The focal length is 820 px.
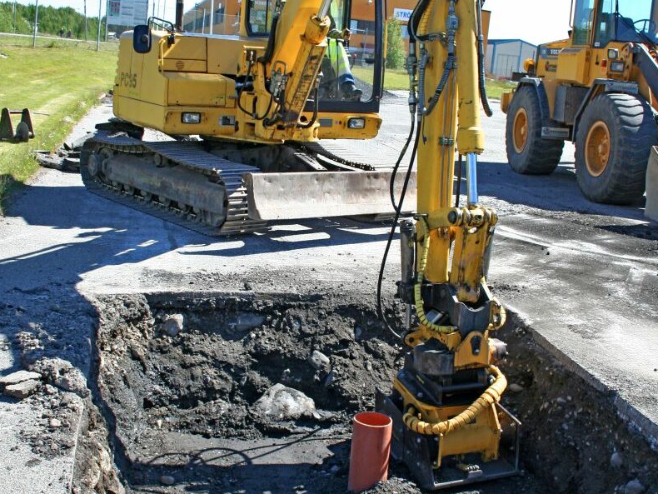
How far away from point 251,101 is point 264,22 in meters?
1.21

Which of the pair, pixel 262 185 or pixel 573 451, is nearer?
pixel 573 451

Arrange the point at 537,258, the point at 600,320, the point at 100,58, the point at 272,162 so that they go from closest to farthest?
the point at 600,320 < the point at 537,258 < the point at 272,162 < the point at 100,58

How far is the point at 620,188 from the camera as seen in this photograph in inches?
432

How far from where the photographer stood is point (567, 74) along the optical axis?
12792 mm

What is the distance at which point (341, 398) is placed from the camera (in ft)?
20.9

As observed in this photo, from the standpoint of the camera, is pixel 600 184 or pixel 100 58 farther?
pixel 100 58

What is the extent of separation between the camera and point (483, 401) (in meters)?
4.73

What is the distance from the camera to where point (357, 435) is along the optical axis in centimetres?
482

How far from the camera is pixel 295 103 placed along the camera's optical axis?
352 inches

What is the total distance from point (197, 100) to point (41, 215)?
221cm

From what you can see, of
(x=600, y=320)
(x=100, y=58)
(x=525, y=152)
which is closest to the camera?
(x=600, y=320)

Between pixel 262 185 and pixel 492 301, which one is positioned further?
pixel 262 185

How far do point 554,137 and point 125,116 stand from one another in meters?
6.96

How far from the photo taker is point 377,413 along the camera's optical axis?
5056 mm

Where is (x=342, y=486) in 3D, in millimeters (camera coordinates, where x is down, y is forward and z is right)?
(1526, 5192, 87)

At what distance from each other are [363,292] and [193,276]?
1476 mm

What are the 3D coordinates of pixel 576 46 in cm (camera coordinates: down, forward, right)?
(-313, 1272, 386)

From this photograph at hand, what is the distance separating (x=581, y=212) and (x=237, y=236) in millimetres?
4863

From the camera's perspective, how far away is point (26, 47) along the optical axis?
34170 millimetres

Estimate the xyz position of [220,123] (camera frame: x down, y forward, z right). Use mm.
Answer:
(-1421, 9404, -1253)

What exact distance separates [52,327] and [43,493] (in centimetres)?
199

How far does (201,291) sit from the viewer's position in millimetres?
6644
